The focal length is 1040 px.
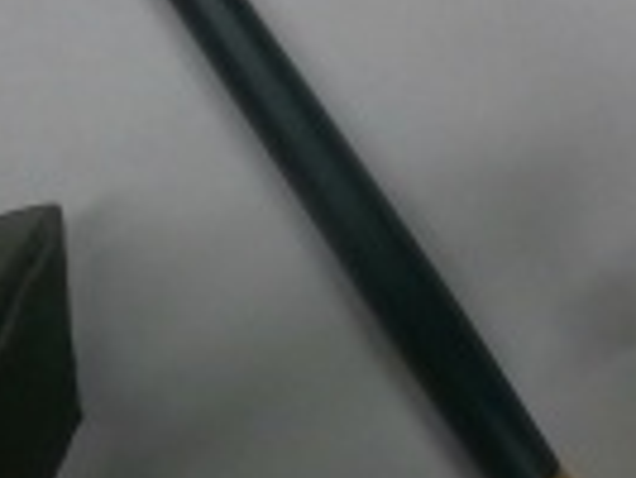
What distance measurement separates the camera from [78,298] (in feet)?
0.380

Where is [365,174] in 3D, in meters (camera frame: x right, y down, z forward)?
(0.005, -0.007, 0.118)

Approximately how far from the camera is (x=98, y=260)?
11.6cm

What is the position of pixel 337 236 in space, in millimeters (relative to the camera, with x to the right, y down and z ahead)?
(2, 0, 118)

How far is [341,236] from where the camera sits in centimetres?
11.8

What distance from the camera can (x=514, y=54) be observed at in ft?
0.395

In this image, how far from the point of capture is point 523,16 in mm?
120

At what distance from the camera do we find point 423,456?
0.122 meters

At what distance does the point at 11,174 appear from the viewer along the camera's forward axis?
0.115 metres

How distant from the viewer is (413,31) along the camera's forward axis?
0.119 m

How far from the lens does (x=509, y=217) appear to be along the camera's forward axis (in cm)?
12.2

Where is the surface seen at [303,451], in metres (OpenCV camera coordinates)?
(-0.002, 0.024, 0.119)
